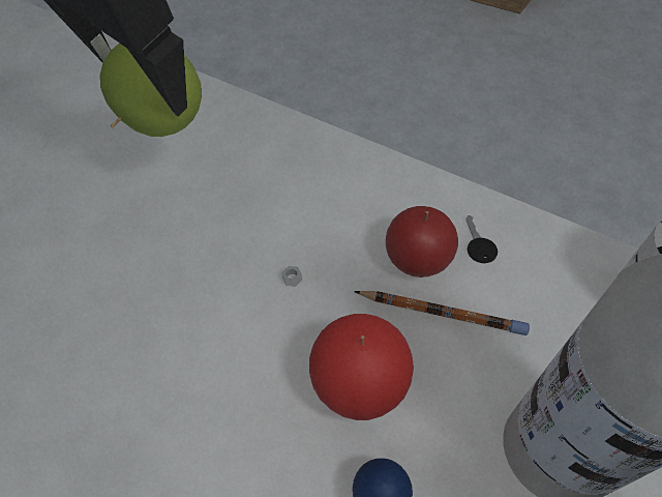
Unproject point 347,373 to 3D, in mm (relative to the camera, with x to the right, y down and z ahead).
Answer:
(11, 83, 335)

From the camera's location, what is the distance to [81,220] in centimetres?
50.9

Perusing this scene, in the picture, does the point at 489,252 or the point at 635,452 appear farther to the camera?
the point at 489,252

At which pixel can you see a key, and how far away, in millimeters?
(480, 245), 474 millimeters

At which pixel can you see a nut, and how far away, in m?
[292, 271], 0.460 m

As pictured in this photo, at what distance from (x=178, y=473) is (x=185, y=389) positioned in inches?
2.47

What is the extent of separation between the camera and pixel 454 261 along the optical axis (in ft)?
1.535

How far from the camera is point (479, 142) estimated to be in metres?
1.530

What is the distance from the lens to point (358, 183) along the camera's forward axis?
531mm

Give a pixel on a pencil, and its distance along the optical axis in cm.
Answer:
(448,312), 42.4 cm

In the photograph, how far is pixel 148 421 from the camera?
0.383 m

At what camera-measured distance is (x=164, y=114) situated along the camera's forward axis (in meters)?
0.392

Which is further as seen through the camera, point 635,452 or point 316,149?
point 316,149

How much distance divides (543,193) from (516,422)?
1187 millimetres

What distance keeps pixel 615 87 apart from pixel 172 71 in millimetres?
1766

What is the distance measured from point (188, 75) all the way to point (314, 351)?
0.237 meters

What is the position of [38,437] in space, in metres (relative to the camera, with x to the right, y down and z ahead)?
(-0.221, 0.142, 0.378)

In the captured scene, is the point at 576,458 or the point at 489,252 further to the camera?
the point at 489,252

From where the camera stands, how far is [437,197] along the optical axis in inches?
20.36

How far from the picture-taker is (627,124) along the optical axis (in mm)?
1564
